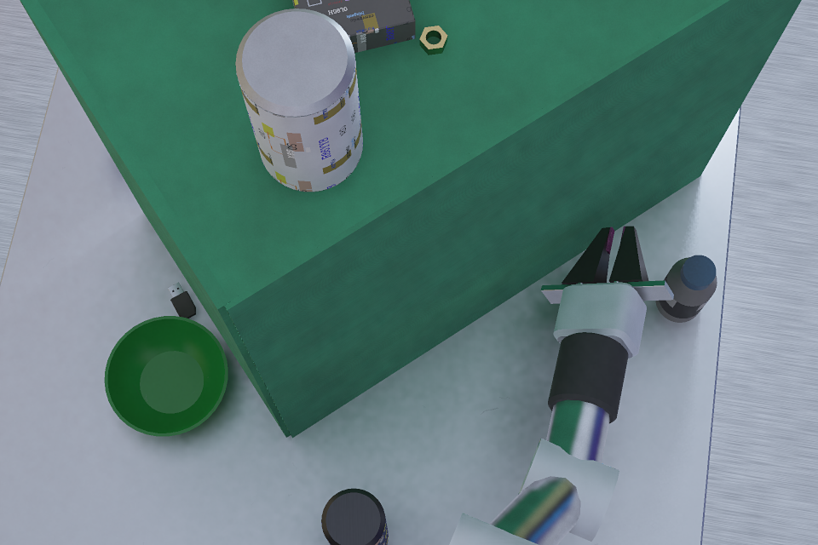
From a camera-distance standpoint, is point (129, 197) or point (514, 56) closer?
point (514, 56)

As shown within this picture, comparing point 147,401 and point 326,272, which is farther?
point 147,401

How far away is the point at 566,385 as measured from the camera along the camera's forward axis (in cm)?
107.0

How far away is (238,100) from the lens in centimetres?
82.7

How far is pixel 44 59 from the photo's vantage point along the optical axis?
89.84 inches

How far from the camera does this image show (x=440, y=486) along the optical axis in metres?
1.19

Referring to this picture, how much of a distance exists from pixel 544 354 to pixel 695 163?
0.764 ft

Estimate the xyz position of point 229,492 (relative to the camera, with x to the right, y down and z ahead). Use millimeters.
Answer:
(-167, 206, 1192)

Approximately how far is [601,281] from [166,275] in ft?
1.39

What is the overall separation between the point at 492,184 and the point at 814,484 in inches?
53.74

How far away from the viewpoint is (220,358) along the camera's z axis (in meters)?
1.20

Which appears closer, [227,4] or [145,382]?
[227,4]

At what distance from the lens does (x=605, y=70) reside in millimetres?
833

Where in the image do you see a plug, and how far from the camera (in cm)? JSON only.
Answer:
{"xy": [181, 301], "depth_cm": 124.0}

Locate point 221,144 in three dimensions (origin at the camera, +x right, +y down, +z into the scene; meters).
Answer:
(-0.120, -0.082, 0.818)

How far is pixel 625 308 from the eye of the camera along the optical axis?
43.09 inches

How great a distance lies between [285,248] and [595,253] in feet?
1.43

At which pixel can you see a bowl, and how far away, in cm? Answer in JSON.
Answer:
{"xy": [166, 375], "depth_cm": 122.2}

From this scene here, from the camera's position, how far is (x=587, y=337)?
3.564 feet
